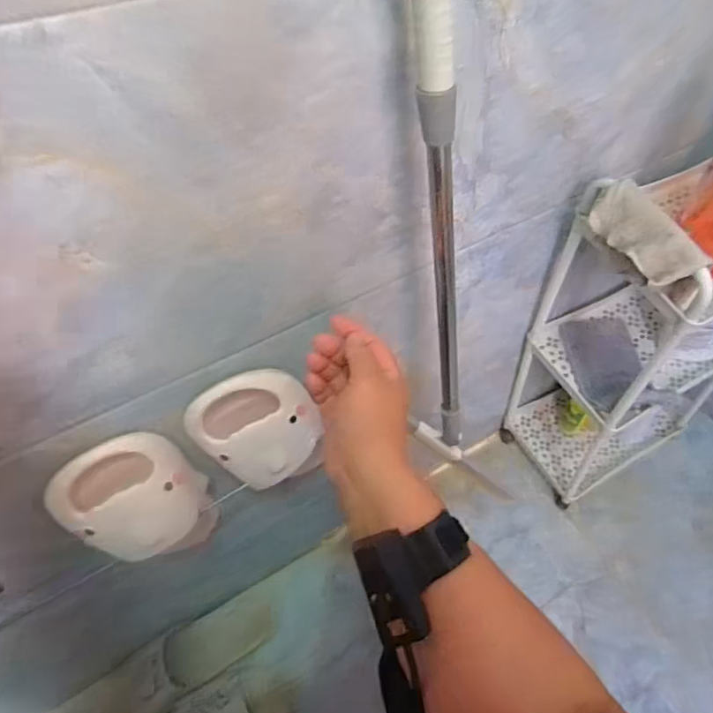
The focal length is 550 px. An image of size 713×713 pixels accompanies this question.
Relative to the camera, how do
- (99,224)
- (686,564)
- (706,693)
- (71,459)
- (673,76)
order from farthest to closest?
(686,564) > (706,693) > (673,76) > (71,459) > (99,224)

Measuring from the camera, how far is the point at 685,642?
821 millimetres

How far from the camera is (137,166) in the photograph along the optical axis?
38.2cm

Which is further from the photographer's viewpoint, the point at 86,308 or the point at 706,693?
the point at 706,693

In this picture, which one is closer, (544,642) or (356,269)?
(544,642)

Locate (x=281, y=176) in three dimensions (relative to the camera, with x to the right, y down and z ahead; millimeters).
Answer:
(-54, -140, 437)

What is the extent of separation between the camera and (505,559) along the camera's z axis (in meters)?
0.97

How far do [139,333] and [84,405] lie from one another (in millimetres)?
83

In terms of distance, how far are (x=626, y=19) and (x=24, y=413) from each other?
0.66m

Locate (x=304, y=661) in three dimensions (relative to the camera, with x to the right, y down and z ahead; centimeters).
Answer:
(-7.2, 46.7, 86.0)

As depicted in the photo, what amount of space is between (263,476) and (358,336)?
0.21 meters

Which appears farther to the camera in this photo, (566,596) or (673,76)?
(566,596)

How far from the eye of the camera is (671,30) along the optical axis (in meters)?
0.55

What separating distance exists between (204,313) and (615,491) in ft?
2.71

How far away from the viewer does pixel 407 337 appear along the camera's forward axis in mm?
686

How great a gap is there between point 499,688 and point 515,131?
1.602ft

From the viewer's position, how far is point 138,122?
365 mm

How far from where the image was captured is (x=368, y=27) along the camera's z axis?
1.281 feet

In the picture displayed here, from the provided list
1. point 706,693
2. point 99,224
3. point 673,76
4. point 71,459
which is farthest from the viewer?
point 706,693

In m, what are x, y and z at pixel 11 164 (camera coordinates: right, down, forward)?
(-0.197, -0.112, 0.351)

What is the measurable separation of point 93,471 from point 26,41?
1.156 feet

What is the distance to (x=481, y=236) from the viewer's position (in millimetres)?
627

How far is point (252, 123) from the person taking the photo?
0.40 metres
